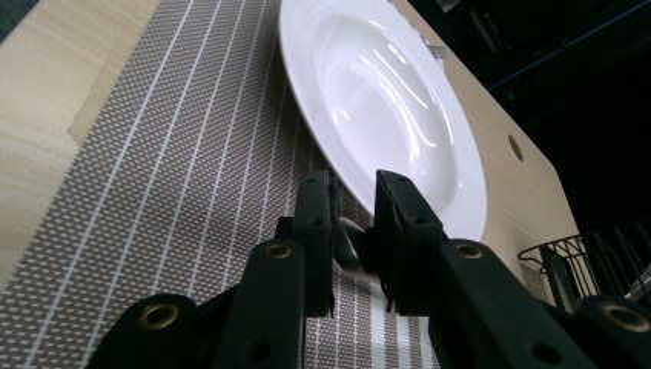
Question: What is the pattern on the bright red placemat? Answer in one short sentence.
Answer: The placemat isn't red; it is greyish brown with a small woven pattern and pale stripes.

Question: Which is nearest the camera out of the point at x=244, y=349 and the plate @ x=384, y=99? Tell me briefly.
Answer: The point at x=244, y=349, I think.

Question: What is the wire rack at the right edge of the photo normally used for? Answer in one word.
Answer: Holding

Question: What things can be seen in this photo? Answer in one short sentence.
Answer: A white dish, a striped woven mat, a light wooden table, a black wire rack, a shiny metal item between the jaws, and a black gripper are in view.

